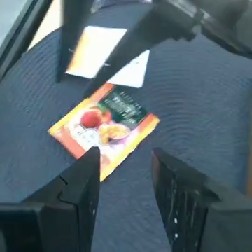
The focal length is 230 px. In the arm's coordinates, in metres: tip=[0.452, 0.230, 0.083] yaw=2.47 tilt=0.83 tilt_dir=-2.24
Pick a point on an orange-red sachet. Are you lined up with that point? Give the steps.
Orange-red sachet: pixel (104, 124)
Where the gripper would land if lowered straight down: (119, 194)
Gap right in the image ≈ -0.012 m
Gap up in the image ≈ 0.060 m
Image right, in the arm's axes = (cos(yaw), sin(yaw)) = (cos(2.47), sin(2.47)) = (-0.783, 0.622)
Image up, in the arm's axes = (-sin(yaw), cos(yaw)) = (-0.622, -0.783)
Move = gap right × image right + gap up × image up = -0.012 × (-0.783, 0.622) + 0.060 × (-0.622, -0.783) = (-0.028, -0.054) m
Target = tip + move = (0.452, 0.230) + (-0.028, -0.054) = (0.424, 0.176) m
Distance to move = √((-0.028)² + (-0.054)²) = 0.061 m
Lined up (within 0.02 m)? 0.061 ≥ 0.02, so no
